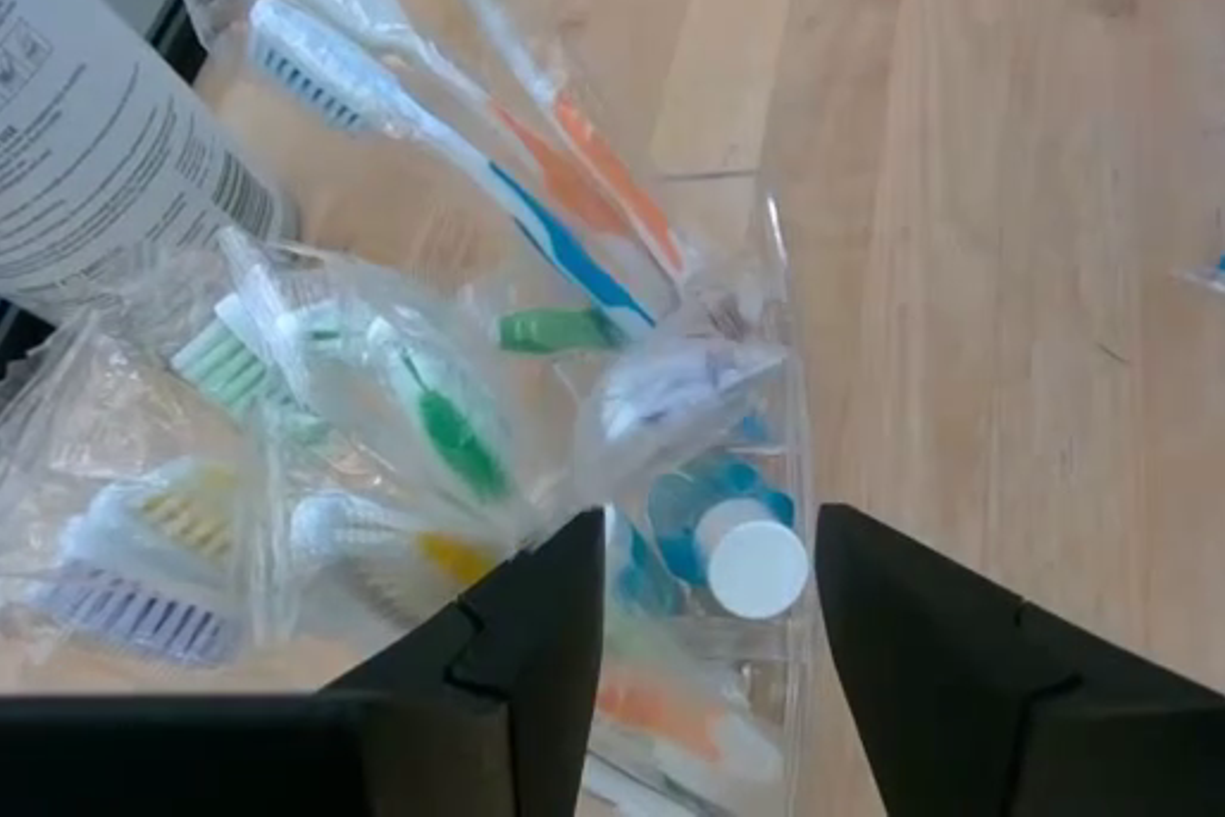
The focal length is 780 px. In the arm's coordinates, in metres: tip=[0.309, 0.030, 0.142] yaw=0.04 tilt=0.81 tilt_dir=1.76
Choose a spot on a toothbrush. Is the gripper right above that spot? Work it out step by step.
Toothbrush: at (339, 82)
Going straight down, the gripper lands at: (729, 614)
Offset right in the picture ≈ -0.070 m
Offset up in the picture ≈ 0.096 m
Picture right, in the arm's axes = (cos(yaw), sin(yaw)) = (cos(0.04), sin(0.04)) = (0.999, 0.040)
Picture up, in the arm's axes = (-sin(yaw), cos(yaw)) = (-0.040, 0.999)
Move = offset right × picture right + offset up × picture up = -0.070 × (0.999, 0.040) + 0.096 × (-0.040, 0.999) = (-0.074, 0.093) m
New position = tip + move = (0.309, 0.030) + (-0.074, 0.093) = (0.235, 0.123) m
Distance to move = √((-0.074)² + 0.093²) = 0.119 m
Lined up (within 0.02 m)? 0.119 ≥ 0.02, so no
